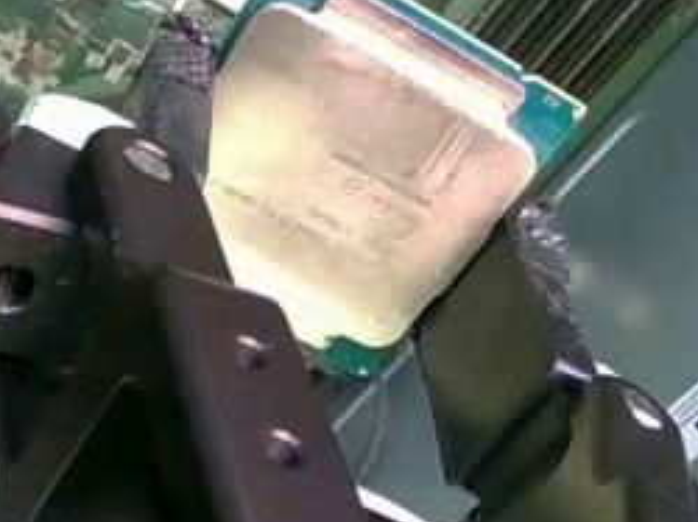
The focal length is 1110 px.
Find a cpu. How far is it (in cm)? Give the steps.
Location: (383, 191)
Opposite edges: (213, 83), (477, 250)
Size in pixels = √((477 − 213)² + (250 − 83)²) = 312 px
Real size ≈ 4.2 cm
Distance = focal length × real size ÷ size in pixels = 1110 × 4.2 ÷ 312 = 14.9 cm
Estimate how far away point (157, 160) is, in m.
0.113
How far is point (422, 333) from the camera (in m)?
0.157
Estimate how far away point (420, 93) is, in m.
0.137
